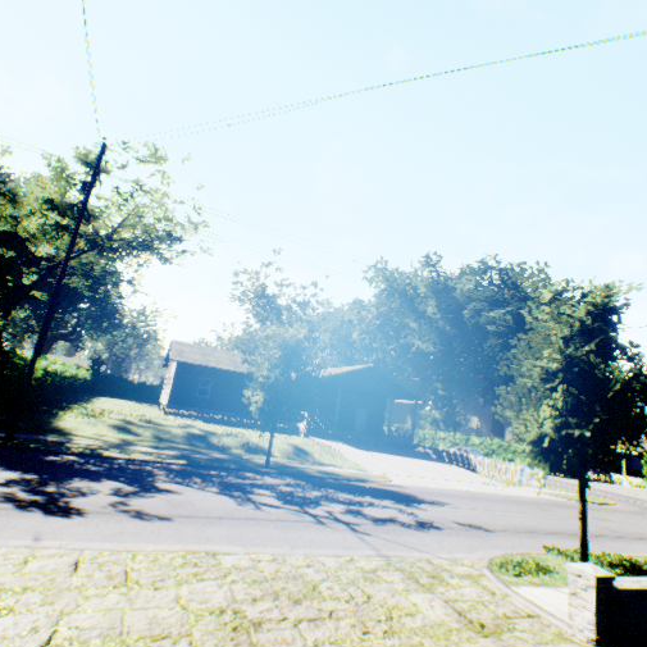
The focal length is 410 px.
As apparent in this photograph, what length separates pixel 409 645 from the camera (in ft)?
17.0

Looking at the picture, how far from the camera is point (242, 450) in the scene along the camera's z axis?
2228 centimetres

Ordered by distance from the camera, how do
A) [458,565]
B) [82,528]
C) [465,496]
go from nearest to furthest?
[82,528]
[458,565]
[465,496]

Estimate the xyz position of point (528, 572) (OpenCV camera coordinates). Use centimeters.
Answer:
(415, 503, 855)

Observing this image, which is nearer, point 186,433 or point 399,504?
point 399,504

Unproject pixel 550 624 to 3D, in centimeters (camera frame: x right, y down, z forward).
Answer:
(344, 458, 645)

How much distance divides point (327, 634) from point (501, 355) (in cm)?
7237

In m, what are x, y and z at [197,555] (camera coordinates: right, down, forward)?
(-2.07, 3.82, 6.91)

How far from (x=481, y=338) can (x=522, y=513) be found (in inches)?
2485

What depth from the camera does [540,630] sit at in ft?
20.3

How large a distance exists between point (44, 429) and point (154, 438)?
4801 millimetres

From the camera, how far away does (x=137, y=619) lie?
4.77 metres

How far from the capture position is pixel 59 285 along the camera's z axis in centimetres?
1552

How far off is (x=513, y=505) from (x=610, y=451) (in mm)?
10336

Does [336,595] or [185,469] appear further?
[185,469]

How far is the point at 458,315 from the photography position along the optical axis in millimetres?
79834

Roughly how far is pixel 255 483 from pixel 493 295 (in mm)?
73982

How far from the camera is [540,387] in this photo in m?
9.68

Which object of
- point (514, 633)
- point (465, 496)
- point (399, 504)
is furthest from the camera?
point (465, 496)

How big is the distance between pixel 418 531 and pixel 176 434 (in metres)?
15.4

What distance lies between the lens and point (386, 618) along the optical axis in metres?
5.79

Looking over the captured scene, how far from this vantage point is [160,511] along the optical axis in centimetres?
915

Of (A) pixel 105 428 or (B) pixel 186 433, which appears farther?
(B) pixel 186 433
